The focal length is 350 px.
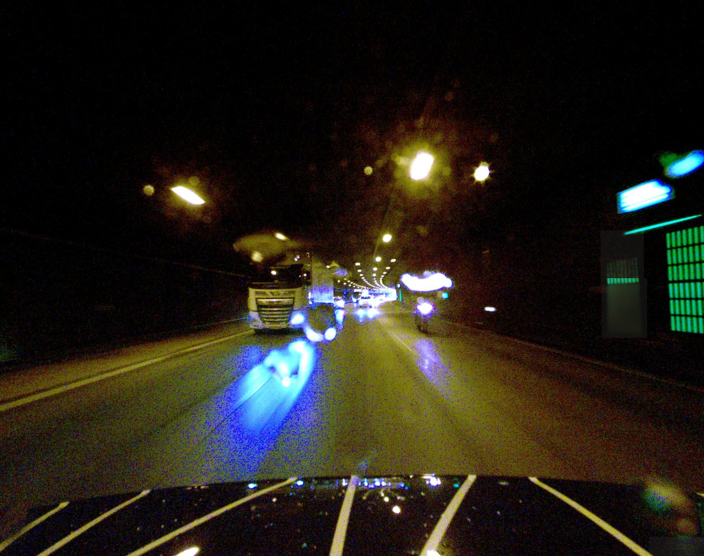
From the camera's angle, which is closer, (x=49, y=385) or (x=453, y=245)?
(x=49, y=385)

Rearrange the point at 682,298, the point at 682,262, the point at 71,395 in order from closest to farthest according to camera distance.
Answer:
1. the point at 71,395
2. the point at 682,262
3. the point at 682,298

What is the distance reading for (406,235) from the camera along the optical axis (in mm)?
21203

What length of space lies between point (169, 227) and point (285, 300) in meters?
5.62

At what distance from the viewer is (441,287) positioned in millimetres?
28650

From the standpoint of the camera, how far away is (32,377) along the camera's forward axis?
8.21 meters

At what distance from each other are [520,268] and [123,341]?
16.2 meters

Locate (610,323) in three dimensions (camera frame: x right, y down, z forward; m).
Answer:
(6.96, 1.22, 9.24)

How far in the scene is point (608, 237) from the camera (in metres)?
9.22

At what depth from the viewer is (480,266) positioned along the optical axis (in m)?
18.8

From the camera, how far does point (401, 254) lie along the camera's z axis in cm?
3159

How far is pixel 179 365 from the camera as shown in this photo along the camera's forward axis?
29.8 ft

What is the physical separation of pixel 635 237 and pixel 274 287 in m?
12.4

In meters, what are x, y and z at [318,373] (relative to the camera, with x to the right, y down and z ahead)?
(-0.77, 2.14, 7.64)

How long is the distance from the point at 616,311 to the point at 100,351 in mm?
15517

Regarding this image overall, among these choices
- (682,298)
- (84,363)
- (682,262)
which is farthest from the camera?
(84,363)

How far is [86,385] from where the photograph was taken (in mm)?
7209

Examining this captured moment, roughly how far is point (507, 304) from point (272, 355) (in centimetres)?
1089

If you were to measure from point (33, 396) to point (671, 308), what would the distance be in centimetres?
1365

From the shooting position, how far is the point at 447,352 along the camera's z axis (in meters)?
9.51

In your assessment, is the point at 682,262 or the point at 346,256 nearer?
the point at 682,262

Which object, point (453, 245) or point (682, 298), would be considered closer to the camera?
point (682, 298)

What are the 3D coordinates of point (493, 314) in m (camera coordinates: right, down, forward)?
(7.12, 1.83, 17.27)
